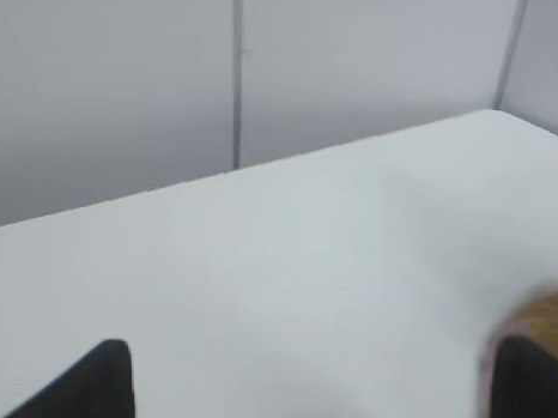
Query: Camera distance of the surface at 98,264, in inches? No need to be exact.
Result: ~16 inches
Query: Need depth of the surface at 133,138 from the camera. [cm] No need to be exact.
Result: ~57 centimetres
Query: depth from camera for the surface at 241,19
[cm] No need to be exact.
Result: ~57 centimetres
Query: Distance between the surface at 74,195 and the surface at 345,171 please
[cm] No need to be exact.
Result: ~25 centimetres
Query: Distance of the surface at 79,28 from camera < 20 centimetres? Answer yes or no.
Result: no
